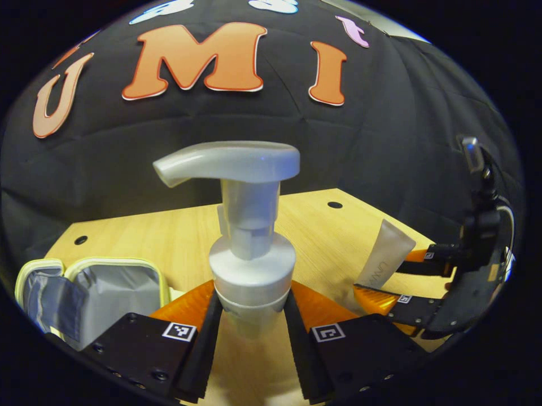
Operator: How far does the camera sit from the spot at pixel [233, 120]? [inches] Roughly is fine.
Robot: Roughly 17 in from the viewpoint.
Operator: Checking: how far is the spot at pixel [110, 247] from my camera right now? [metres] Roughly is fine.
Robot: Roughly 0.32 m.
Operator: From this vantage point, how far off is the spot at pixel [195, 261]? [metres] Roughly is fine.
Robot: Maybe 0.33 m.
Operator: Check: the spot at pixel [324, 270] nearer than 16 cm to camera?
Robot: no
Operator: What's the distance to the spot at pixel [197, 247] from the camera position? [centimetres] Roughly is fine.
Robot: 37 cm from the camera.
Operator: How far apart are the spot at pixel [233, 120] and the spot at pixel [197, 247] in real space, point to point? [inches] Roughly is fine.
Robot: approx 15 in
